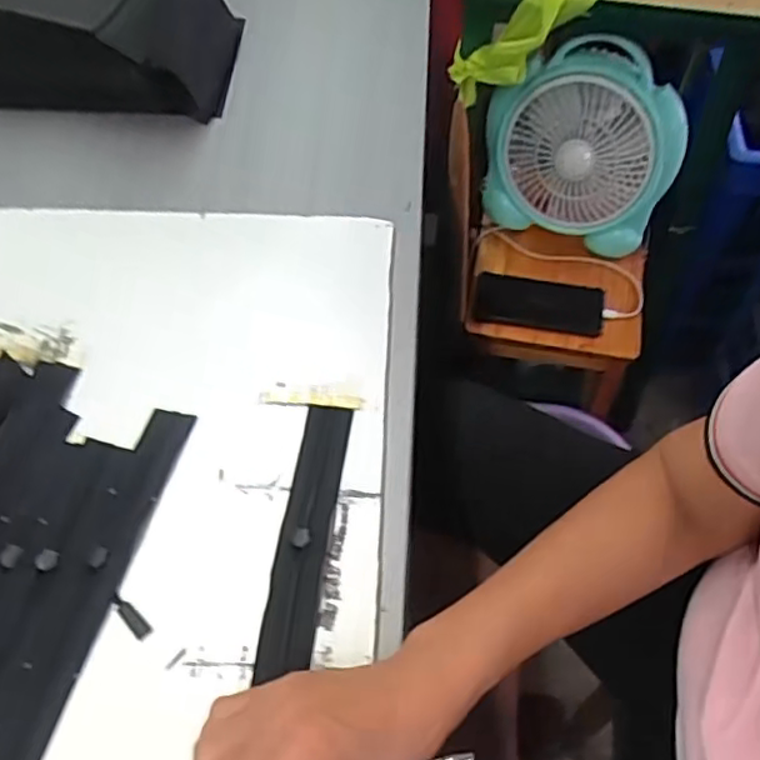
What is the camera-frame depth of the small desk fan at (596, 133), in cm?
91.8
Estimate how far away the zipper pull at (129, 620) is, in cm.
42.1
